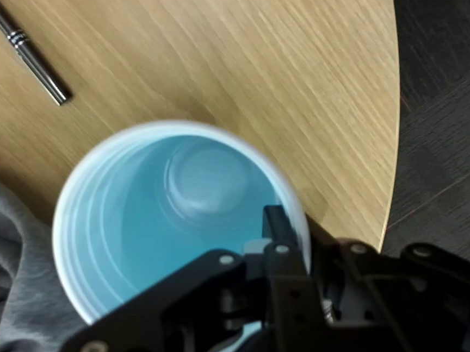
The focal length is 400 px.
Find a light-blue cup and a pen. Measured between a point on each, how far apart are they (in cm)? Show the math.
Light-blue cup: pixel (172, 186), depth ≈ 24.6 cm
Pen: pixel (15, 34), depth ≈ 25.3 cm
Offset in the image plane ≈ 13.9 cm
Depth offset = 25.3 − 24.6 = 0.7 cm
Straight-line distance = √(offset in the image plane² + depth offset²) = √(13.9² + 0.7²) = 13.9 cm
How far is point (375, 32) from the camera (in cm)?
25.6
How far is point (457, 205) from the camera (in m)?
1.081
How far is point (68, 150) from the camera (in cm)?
28.5
